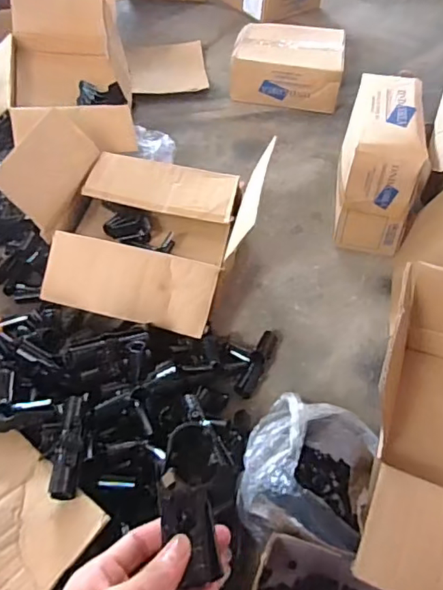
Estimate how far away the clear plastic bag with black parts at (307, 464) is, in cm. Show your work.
Edge pixels: (291, 393), (264, 539)
Physical size ≈ 22.1 cm
Size in the image = √((291 - 264)² + (539 - 393)²) = 148 px
Focal length ≈ 520 px
Distance from the camera = focal length × physical size / size in the image = 520 × 22.1 / 148 = 77.6 cm
